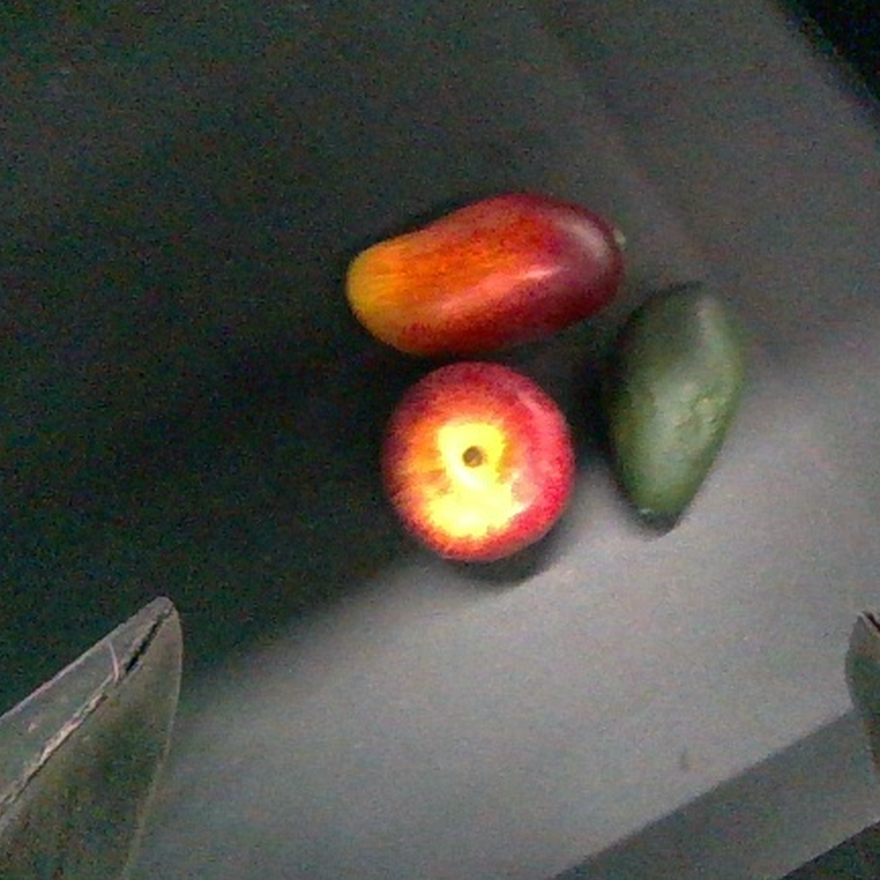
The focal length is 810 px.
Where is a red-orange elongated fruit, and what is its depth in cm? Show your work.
Location: (487, 273)
Edges: (356, 317), (619, 235)
Size in pixels = sqrt((619 - 356)^2 + (317 - 235)^2) = 275 px
Actual size ≈ 11.8 cm
Depth = focal length * actual size / size in pixels = 810 * 11.8 / 275 = 34.8 cm
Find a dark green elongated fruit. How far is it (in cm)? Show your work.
Location: (671, 402)
Edges: (628, 498), (708, 291)
Size in pixels = sqrt((708 - 628)^2 + (498 - 291)^2) = 222 px
Actual size ≈ 9.1 cm
Depth = focal length * actual size / size in pixels = 810 * 9.1 / 222 = 33.2 cm
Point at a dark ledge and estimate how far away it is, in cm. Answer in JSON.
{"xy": [773, 813], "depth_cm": 32.2}
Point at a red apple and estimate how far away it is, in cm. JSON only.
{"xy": [477, 463], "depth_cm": 29.9}
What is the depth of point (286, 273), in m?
0.405
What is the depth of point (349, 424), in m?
0.378
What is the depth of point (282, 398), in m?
0.385
